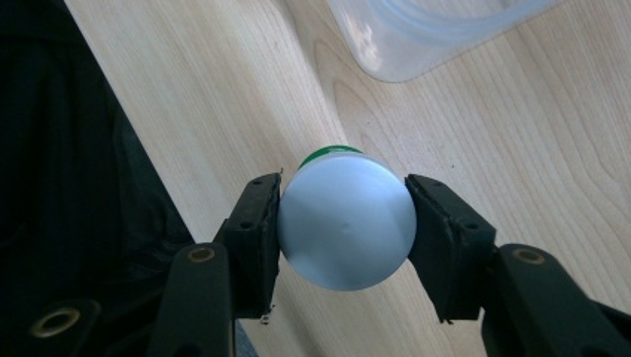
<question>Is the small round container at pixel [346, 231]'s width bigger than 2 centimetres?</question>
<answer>Yep.</answer>
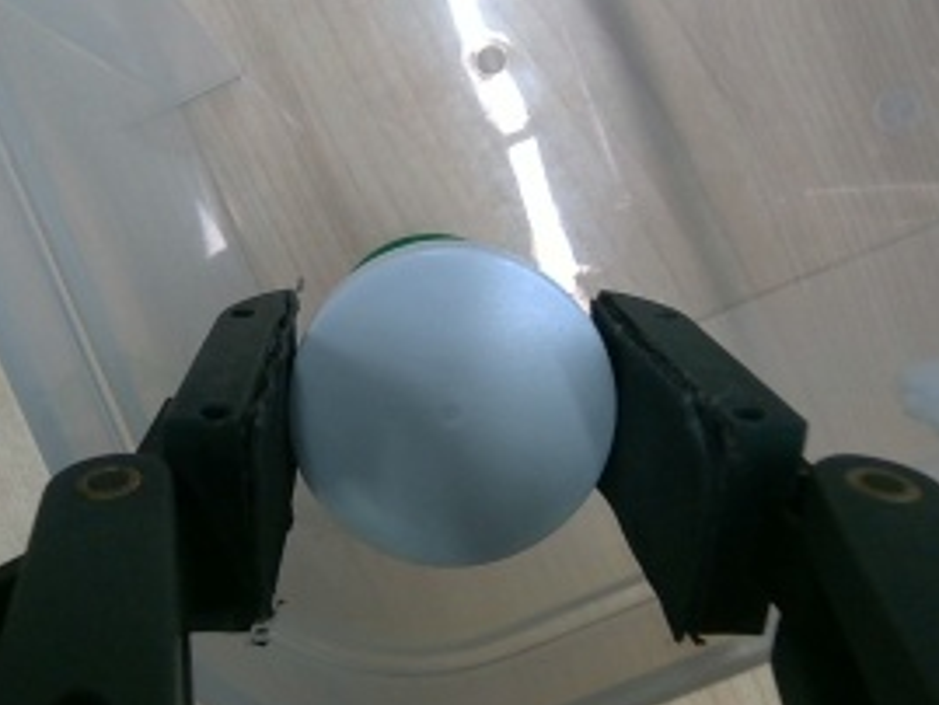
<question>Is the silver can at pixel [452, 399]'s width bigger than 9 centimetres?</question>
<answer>Nope.</answer>
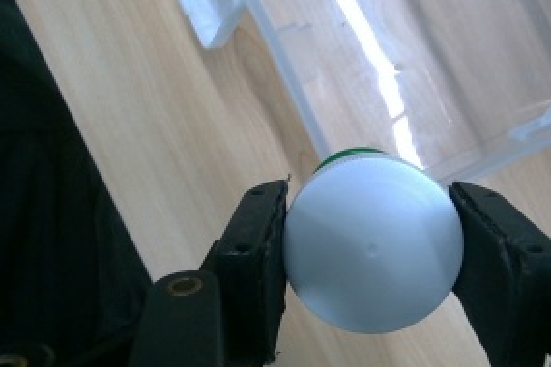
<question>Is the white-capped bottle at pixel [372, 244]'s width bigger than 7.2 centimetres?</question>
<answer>Nope.</answer>
